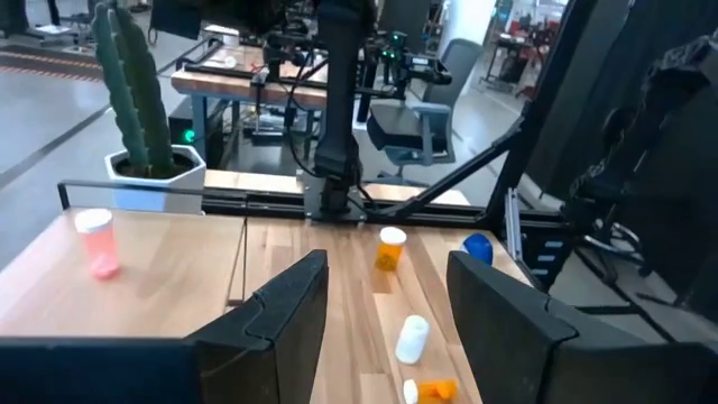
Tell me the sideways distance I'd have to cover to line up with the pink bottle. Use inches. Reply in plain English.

10 inches left, more or less.

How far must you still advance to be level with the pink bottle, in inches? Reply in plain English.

About 8 inches.

